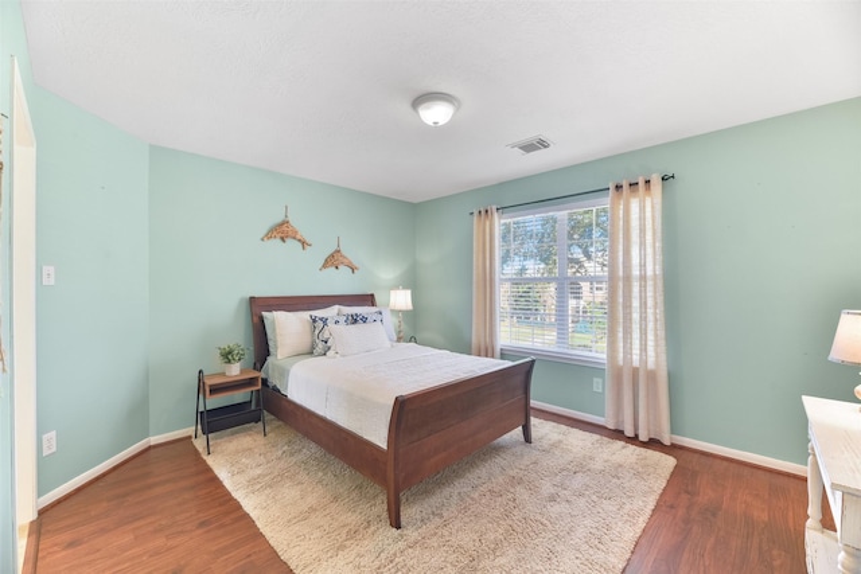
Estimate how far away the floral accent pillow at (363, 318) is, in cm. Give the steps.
Edge pixels: (349, 317), (382, 316)
Physical span ≈ 35.7 cm
Span in the image = √((382 - 349)² + (317 - 316)²) = 33 px
Focal length ≈ 350 px
Depth = focal length · physical span / span in the image = 350 · 35.7 / 33 = 378.6 cm
